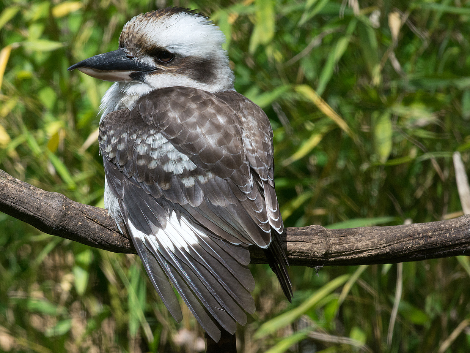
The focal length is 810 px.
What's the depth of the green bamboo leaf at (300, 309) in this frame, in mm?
854
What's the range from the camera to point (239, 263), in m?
0.691
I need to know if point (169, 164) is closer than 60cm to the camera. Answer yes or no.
No.
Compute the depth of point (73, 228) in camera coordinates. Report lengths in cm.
68.2
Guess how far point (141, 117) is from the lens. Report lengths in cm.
76.8
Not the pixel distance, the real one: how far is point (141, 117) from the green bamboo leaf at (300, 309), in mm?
269
